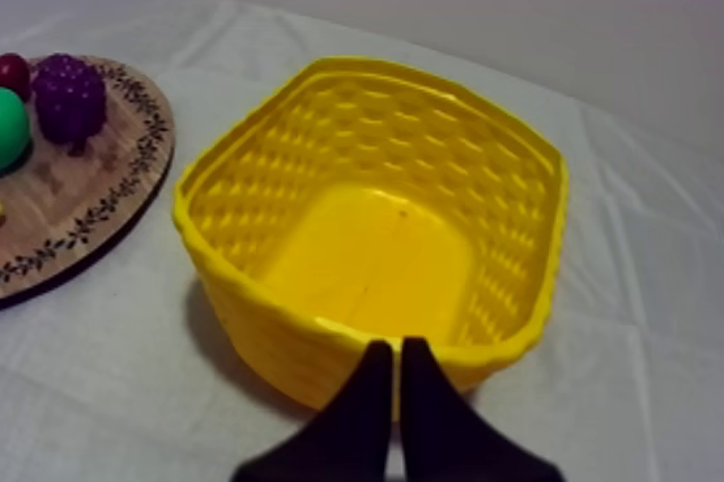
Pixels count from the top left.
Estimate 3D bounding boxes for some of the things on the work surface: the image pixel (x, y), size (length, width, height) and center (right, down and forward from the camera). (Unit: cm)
yellow plastic basket: [366, 200], [21.6, 18.1, 10.3], [1.1, -0.4, 29.5] cm

